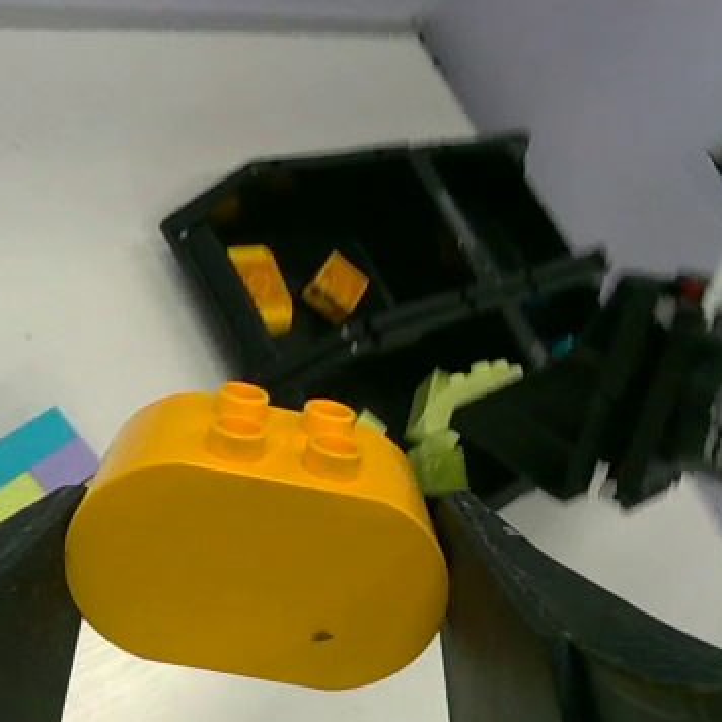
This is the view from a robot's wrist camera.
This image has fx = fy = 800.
From this photo, how wide is the orange lego at (248, 538)? roughly 0.057 meters
I need to know which of the black divided plastic tray and the orange lego at (248, 538) is farther from the camera. The black divided plastic tray is the more distant one.
